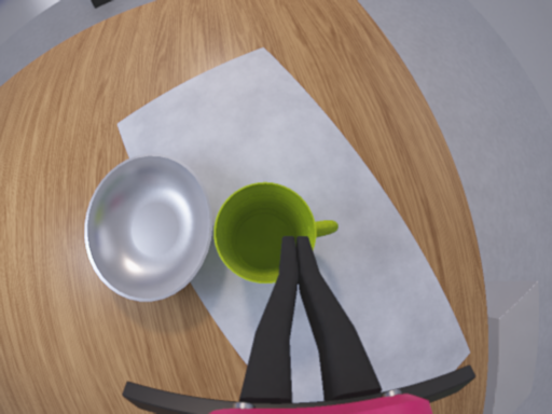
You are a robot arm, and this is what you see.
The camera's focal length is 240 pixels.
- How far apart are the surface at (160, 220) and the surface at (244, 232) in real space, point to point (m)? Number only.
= 0.102
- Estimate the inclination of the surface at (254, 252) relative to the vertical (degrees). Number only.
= 90
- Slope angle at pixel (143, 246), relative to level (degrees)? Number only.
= 0
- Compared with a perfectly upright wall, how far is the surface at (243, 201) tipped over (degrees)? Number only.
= 3
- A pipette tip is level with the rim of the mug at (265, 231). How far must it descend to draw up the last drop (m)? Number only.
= 0.094
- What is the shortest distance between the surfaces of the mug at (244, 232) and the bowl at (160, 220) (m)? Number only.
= 0.017
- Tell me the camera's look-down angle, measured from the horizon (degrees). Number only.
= 77
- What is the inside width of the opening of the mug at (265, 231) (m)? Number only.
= 0.071
